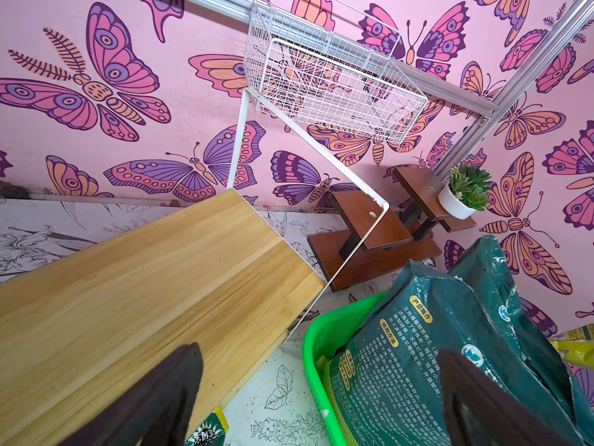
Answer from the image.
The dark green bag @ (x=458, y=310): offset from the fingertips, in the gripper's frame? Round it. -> right: 14 cm; down: 10 cm; forward: 12 cm
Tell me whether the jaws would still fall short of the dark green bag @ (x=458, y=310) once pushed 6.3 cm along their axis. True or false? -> true
